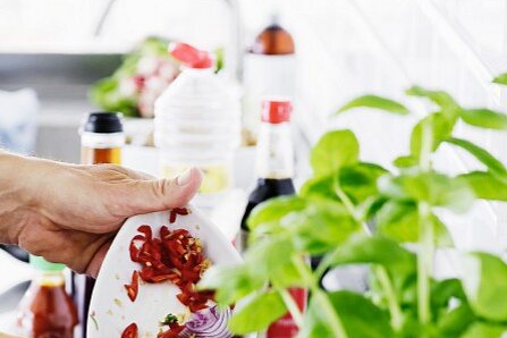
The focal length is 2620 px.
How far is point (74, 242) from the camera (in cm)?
212.8
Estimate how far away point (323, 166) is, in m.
1.420
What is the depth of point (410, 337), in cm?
140.0
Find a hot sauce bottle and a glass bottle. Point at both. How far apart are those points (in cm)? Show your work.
Hot sauce bottle: at (96, 152), depth ≈ 245.3 cm
Glass bottle: at (270, 189), depth ≈ 253.3 cm
Gap across the image ≈ 17.0 cm
Depth gap = 253.3 − 245.3 = 8.0 cm
Total distance = √(gap across the image² + depth gap²) = √(17.0² + 8.0²) = 18.8 cm
